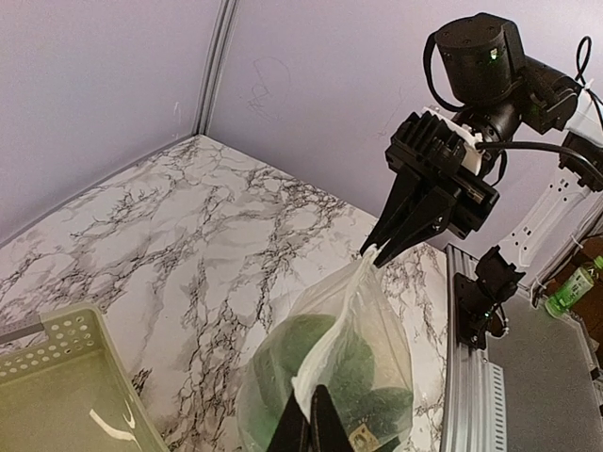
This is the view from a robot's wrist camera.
**Question:** Quick one: depth of the point at (196, 306) (cm)? Roughly is fine. Digits only.
**Answer:** 41

**Question:** Quick one: depth of the point at (269, 186) (cm)? Roughly is fine. Digits only.
**Answer:** 69

**Question:** Quick one: depth of the point at (323, 183) (cm)? Roughly is fine. Digits only.
**Answer:** 79

**Question:** Quick one: depth of the point at (543, 93) (cm)? Roughly is fine. Digits only.
**Answer:** 22

**Question:** Quick one: depth of the point at (474, 63) (cm)? Roughly is fine. Digits only.
**Answer:** 19

**Question:** Quick one: depth of the point at (534, 76) (cm)? Roughly is fine. Digits only.
**Answer:** 21

**Question:** I want to know how far the point at (497, 32) is from the camera. Measure in cm. Roughly is fine. Digits only.
**Answer:** 18

**Question:** Distance of the point at (474, 63) relative to the point at (269, 186) (cm)? Roughly is fine. Digits only.
**Answer:** 54

